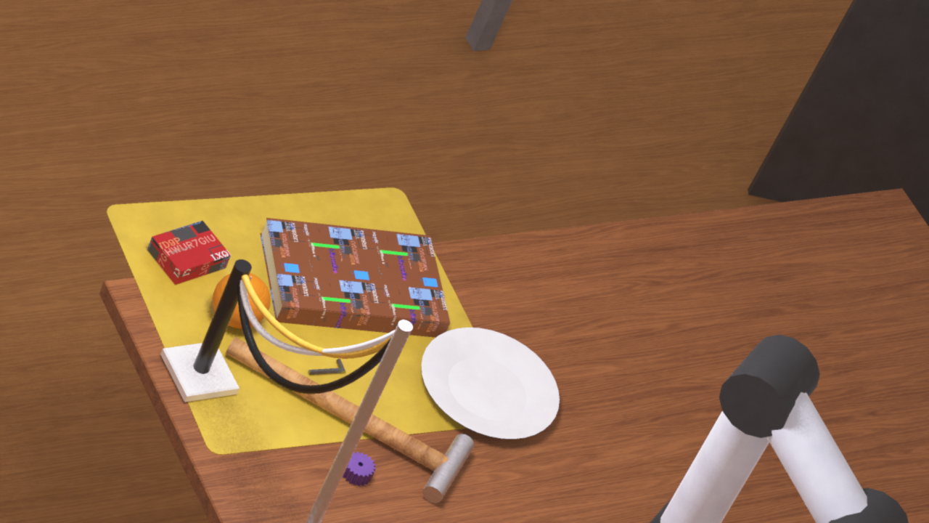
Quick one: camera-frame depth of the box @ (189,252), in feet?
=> About 13.1 feet.
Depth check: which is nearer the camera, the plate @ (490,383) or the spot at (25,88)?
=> The plate @ (490,383).
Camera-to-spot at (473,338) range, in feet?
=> About 13.4 feet.
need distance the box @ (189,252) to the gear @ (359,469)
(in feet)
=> About 1.3 feet.
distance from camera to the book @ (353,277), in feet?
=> About 13.3 feet.
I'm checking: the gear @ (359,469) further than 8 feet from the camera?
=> Yes.
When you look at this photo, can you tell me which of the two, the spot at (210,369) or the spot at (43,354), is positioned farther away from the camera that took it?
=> The spot at (43,354).
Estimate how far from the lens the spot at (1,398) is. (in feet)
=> About 15.0 feet.
